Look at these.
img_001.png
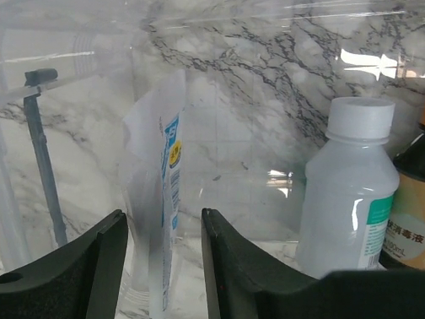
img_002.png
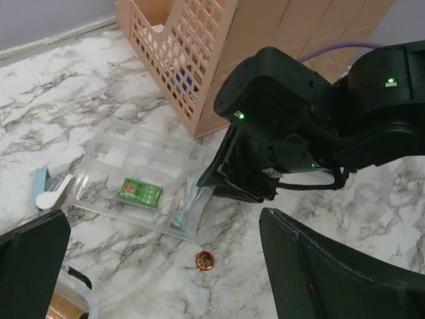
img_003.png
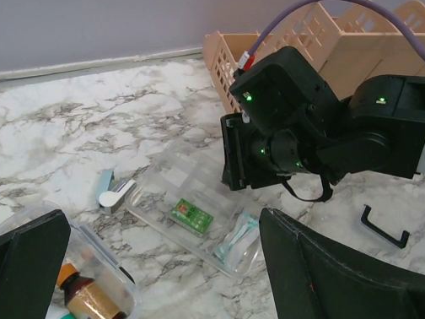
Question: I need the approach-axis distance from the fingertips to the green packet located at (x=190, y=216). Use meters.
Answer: 0.182

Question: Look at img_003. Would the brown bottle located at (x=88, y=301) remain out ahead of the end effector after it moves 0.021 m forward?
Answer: yes

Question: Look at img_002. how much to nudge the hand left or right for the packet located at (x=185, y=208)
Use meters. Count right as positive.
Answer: 0.017

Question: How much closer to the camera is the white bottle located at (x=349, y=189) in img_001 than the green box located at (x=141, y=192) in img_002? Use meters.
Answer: 0.308

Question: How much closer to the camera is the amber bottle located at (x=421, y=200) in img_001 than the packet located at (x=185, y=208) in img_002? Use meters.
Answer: 0.326

